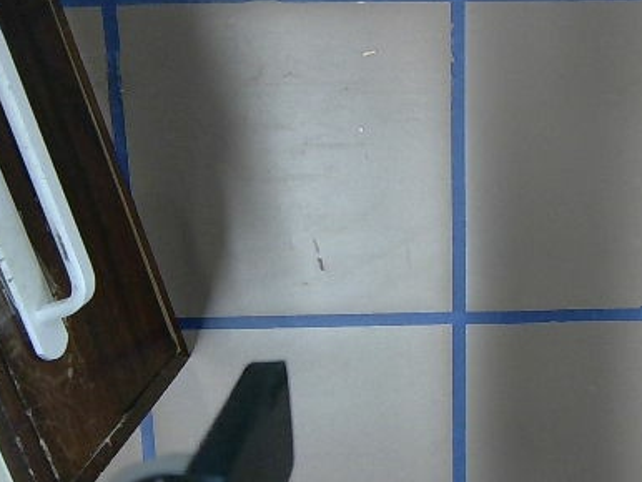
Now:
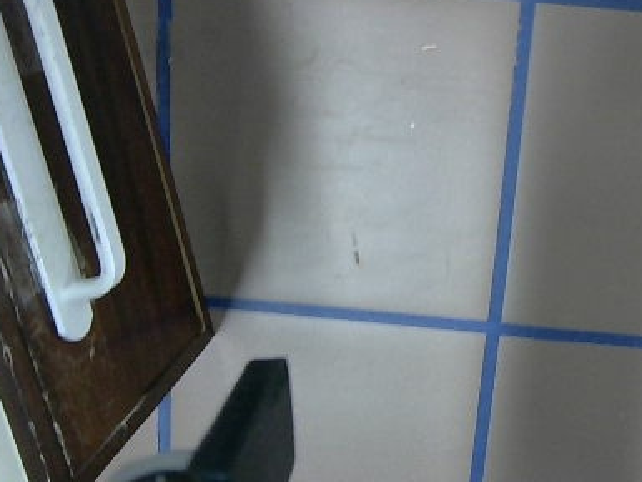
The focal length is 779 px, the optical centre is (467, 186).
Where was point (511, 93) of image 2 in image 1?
[451, 90]
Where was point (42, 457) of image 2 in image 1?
[31, 471]
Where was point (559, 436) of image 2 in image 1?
[534, 415]
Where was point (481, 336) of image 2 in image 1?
[448, 327]
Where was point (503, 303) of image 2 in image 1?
[465, 292]
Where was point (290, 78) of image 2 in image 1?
[239, 97]
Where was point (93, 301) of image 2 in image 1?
[67, 320]
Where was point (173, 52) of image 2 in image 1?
[123, 82]
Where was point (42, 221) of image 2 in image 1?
[11, 246]
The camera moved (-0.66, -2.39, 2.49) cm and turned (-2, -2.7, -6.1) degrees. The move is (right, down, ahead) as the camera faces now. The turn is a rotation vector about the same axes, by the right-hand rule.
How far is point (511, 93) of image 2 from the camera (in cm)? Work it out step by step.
Same point in image 1: (451, 90)
Lens distortion: small
Without the rotation = (451, 90) rotated by (2, 2.7, 6.1) degrees = (499, 63)
Parallax in y = 63 - 93 = -30 px
Pixels from centre = 63 - 186 = -123 px
Depth = (focal length * move down - pixels from centre * move ahead) / parallax = (779 * (-2.39) - (-123) * 2.49) / (-30) = (-1861.81 - (-306.27)) / (-30) = -1555.54 / (-30) = 51.9 cm
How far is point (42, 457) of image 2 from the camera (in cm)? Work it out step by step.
Same point in image 1: (31, 471)
Lens distortion: small
Without the rotation = (31, 471) rotated by (2, 2.7, 6.1) degrees = (57, 390)
Parallax in y = 390 - 457 = -67 px
Pixels from centre = 390 - 186 = 204 px
Depth = (focal length * move down - pixels from centre * move ahead) / parallax = (779 * (-2.39) - 204 * 2.49) / (-67) = (-1861.81 - 507.96) / (-67) = -2369.77 / (-67) = 35.4 cm
